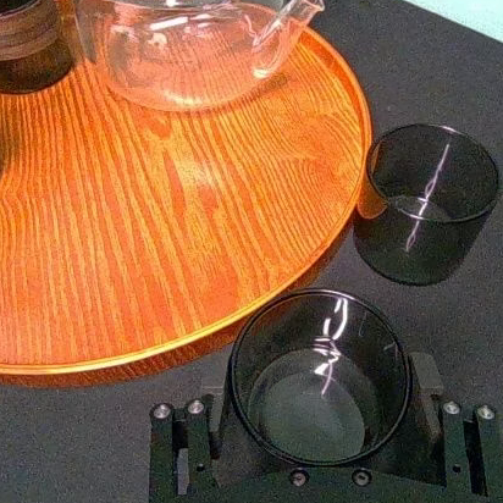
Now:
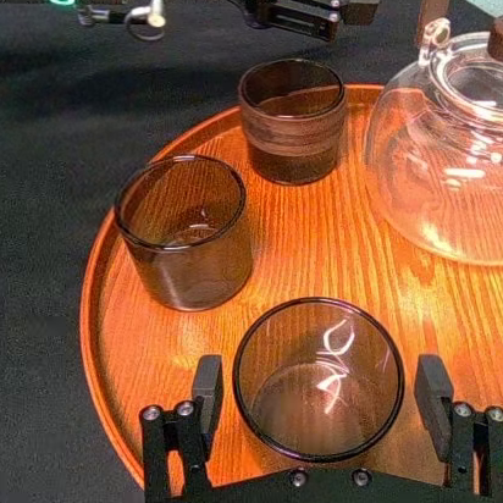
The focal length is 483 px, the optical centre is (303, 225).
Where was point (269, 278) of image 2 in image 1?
[19, 171]
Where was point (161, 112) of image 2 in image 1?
out of view
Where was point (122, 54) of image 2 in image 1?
out of view
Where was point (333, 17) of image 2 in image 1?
out of view
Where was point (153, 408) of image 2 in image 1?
on the gripper
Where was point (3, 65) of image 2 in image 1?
out of view
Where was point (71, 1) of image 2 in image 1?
out of view
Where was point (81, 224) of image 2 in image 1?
out of view
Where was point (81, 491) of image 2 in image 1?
out of view
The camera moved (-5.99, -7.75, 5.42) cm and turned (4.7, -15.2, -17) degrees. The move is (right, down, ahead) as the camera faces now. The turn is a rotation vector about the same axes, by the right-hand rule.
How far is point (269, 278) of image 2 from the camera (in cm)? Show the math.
In image 1: (19, 171)
Lens distortion: small
Without the rotation = (19, 171) rotated by (-4.7, 15.2, 17) degrees = (190, 160)
Shift in y = 160 − 278 = -118 px
Pixels from centre = 160 − 225 = -65 px
Depth = (focal length × move down − pixels from centre × move ahead) ÷ shift = (483 × (-7.75) − (-65) × 5.42) ÷ (-118) = (-3743.25 − (-352.3)) ÷ (-118) = -3390.95 ÷ (-118) = 28.7 cm
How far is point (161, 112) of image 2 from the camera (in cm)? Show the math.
In image 1: out of view, so can't triangulate
Estimated depth ≈ 39.3 cm
